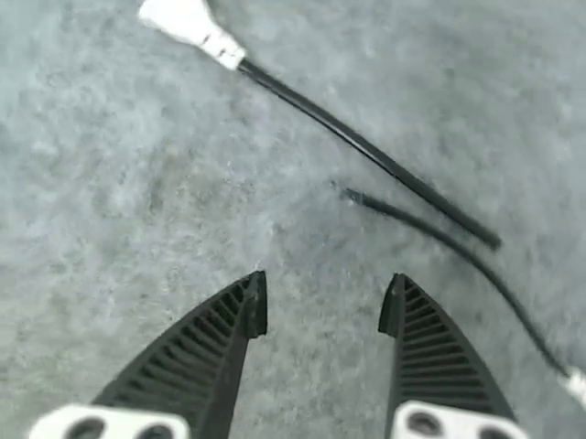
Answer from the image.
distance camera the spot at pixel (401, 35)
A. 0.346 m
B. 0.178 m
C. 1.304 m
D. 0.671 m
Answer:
B
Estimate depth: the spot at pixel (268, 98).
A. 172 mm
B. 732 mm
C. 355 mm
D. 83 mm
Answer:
A
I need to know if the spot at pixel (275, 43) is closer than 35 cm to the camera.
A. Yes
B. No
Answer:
A
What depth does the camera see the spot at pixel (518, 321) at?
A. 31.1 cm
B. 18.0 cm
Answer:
B
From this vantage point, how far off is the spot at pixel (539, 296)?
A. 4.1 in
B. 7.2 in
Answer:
B
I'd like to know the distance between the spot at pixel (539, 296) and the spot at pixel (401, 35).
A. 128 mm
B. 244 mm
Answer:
A
